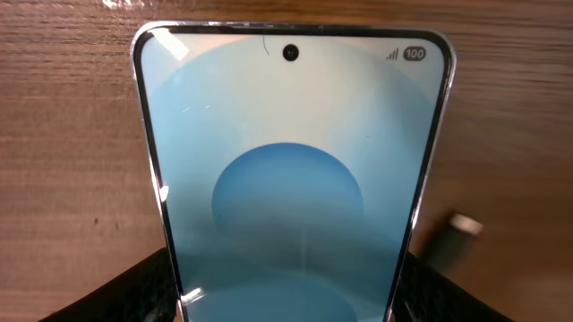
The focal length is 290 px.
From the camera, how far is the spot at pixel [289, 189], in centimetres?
~7.8 centimetres
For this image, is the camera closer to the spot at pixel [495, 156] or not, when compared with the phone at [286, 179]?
no
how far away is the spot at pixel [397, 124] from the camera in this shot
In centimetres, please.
~7.0 centimetres
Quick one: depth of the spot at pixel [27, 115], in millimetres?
~97 millimetres
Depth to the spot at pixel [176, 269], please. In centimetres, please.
~8.7 centimetres
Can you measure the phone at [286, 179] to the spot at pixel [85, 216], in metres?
~0.090 metres
